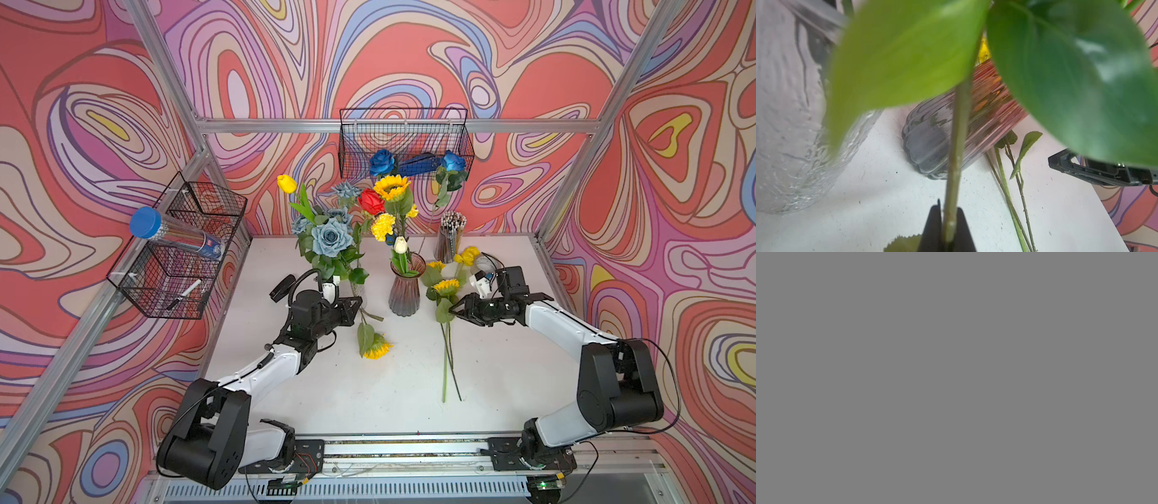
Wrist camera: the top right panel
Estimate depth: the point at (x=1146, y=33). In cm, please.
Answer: 58.1 centimeters
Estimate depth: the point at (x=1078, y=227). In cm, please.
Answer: 48.8 centimeters
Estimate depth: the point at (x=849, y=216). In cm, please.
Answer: 21.1 centimeters
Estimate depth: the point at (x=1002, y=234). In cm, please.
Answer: 33.4 centimeters
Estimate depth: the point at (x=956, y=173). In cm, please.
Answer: 8.5 centimeters
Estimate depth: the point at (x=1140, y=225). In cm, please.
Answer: 64.8 centimeters
